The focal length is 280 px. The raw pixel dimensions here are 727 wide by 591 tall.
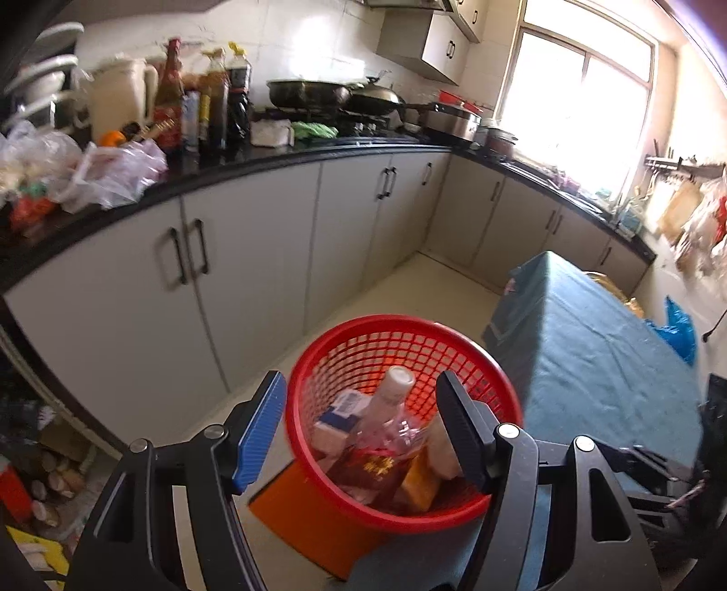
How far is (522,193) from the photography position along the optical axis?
4.436 ft

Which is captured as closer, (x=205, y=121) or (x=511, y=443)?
(x=511, y=443)

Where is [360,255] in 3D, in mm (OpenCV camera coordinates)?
(-5, -198, 1186)

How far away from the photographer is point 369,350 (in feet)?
0.982

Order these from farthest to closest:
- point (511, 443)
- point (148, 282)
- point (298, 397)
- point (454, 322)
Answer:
1. point (454, 322)
2. point (148, 282)
3. point (298, 397)
4. point (511, 443)

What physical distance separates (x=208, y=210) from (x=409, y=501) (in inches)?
22.49

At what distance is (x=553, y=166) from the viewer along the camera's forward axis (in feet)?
4.899

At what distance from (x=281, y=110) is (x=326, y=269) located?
0.625 metres

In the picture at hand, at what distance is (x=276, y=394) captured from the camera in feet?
0.335

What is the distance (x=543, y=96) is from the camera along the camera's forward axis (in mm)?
1336

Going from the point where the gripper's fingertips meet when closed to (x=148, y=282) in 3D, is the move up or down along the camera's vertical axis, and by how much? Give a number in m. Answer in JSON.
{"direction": "up", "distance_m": 0.072}

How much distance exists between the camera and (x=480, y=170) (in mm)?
1434

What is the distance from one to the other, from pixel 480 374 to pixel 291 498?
267mm

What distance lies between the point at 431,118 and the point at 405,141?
23.49 inches

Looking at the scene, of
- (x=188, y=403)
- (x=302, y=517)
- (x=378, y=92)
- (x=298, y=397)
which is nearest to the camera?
(x=298, y=397)

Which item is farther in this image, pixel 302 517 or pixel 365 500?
pixel 302 517

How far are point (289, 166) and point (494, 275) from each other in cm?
152.4

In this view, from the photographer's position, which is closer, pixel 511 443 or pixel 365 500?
pixel 511 443

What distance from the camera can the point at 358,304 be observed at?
4.577ft

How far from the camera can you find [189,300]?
543 millimetres

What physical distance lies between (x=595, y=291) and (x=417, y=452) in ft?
1.939

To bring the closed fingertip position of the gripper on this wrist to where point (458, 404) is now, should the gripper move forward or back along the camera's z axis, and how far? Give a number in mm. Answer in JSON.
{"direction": "back", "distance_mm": 40}

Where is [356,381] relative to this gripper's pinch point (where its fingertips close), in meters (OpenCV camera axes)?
(-0.006, 0.060, 0.192)

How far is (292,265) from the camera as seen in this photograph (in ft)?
2.693

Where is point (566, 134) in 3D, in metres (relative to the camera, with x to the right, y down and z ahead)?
(1.538, -1.258, 1.383)

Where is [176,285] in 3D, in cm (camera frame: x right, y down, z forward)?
(-38.8, -3.4, 49.2)

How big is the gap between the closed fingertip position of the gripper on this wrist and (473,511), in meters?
0.140
